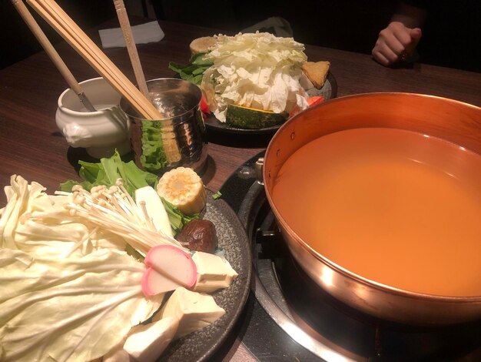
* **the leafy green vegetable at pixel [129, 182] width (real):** 0.067 m
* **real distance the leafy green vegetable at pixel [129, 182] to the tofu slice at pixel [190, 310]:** 0.177 m
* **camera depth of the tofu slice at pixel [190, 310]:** 0.400 m
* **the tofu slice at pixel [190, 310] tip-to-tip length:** 0.056 m
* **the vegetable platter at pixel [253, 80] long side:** 0.235 m
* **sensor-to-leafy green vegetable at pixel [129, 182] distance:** 0.520 m
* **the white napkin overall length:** 0.113 m
